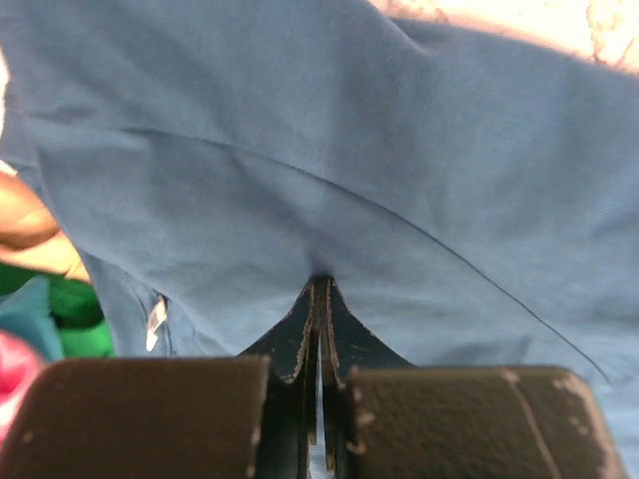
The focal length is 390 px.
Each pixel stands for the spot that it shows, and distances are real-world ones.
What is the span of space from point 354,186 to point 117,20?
9.0 cm

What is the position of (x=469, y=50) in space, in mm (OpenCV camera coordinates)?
(40, -53, 107)

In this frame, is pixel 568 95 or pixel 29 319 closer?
pixel 568 95

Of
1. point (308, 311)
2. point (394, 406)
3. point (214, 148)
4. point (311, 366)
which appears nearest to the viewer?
point (394, 406)

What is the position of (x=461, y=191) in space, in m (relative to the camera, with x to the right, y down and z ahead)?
(0.044, -0.016, 0.127)

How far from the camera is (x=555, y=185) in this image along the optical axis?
0.122 meters

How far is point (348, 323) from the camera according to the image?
3.92 inches

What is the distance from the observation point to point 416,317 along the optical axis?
157 millimetres

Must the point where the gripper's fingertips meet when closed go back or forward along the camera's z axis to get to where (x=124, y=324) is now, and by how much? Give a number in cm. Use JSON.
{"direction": "forward", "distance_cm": 3.2}

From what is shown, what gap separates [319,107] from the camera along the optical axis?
12.2 centimetres

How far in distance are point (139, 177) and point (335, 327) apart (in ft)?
0.302

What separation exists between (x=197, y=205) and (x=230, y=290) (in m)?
0.036

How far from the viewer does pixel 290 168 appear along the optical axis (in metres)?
0.134

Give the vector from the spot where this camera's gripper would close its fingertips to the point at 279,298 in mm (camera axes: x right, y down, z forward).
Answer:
(-16, 4, 5)

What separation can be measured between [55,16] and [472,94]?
0.130m

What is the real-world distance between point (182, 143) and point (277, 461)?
11.8 cm

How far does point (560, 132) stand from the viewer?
0.378 ft

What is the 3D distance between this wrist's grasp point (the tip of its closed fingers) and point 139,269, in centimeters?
7.3

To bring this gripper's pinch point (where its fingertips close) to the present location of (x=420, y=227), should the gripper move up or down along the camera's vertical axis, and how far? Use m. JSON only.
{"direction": "up", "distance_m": 0.024}

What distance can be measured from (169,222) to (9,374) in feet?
0.269

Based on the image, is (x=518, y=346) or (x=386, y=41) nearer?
(x=386, y=41)

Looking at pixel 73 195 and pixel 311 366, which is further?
pixel 73 195

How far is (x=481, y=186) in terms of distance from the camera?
0.125m

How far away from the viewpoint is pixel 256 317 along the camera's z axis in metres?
0.160

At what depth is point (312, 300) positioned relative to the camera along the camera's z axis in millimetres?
120

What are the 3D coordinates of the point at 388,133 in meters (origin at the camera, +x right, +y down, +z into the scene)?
(0.020, -0.034, 0.122)

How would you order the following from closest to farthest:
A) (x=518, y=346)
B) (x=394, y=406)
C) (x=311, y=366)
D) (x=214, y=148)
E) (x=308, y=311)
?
(x=394, y=406)
(x=311, y=366)
(x=308, y=311)
(x=214, y=148)
(x=518, y=346)
